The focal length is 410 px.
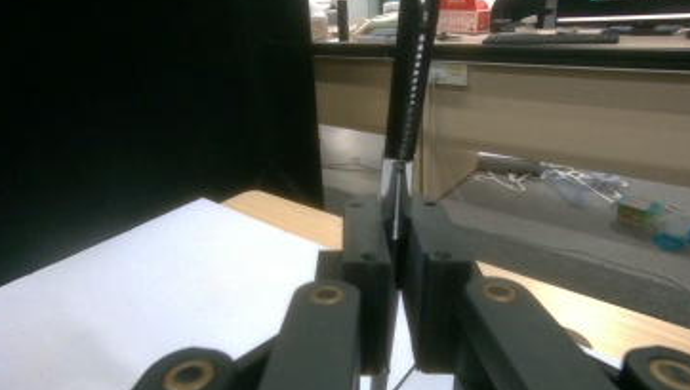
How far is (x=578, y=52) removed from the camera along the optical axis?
0.892 metres

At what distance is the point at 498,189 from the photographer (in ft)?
6.739

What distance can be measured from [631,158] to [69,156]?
1.628 meters

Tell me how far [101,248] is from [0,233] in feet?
1.742

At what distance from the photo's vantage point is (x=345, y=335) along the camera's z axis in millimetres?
60

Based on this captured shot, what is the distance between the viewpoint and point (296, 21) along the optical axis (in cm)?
133.2

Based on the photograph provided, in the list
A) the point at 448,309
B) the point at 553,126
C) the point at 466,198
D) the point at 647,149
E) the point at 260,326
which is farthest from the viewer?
the point at 466,198

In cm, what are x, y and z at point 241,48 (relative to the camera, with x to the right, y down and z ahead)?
(-32.9, -46.5, 132.2)

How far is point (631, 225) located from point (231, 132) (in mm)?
1618

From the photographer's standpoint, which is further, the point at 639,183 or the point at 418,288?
the point at 639,183

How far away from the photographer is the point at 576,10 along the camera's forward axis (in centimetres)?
159.4

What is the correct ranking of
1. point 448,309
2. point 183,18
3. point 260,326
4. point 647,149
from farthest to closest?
point 647,149 → point 183,18 → point 260,326 → point 448,309

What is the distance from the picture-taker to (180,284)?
0.464 metres

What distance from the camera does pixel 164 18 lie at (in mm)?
1093

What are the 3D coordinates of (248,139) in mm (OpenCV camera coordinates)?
(-324, -186, 1406)

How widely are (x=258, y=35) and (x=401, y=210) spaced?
55.12 inches

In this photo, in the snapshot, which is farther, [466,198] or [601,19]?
[466,198]

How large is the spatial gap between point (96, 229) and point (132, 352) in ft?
2.594

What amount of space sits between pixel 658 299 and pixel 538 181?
35.37 inches

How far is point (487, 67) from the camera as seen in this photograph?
150.4cm

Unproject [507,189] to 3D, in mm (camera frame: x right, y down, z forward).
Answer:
(813, -28, 2048)

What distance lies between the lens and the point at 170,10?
1.103m

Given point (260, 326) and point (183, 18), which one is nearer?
point (260, 326)
